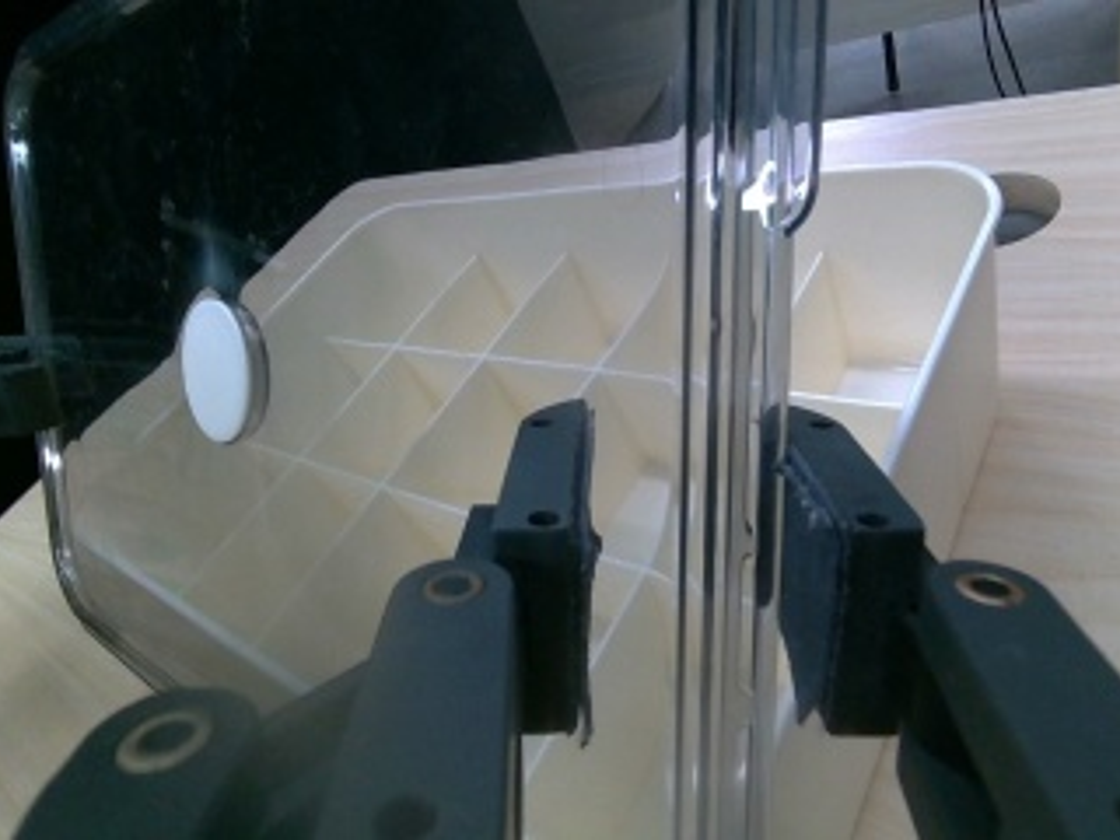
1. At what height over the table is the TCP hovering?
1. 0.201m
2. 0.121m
2
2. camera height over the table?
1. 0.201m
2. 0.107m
1
